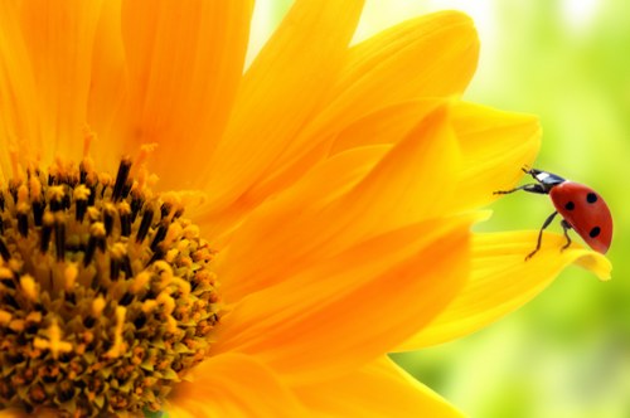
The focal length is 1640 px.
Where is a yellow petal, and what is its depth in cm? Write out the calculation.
Location: (350, 304)
Edge pixels: (219, 351), (466, 248)
Span in the image = √((466 - 219)² + (351 - 248)²) = 268 px
True span ≈ 1.9 cm
Depth = focal length · true span / span in the image = 1640 · 1.9 / 268 = 11.6 cm
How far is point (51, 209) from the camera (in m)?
0.137
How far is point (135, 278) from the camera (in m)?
0.132
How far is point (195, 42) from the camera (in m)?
0.143
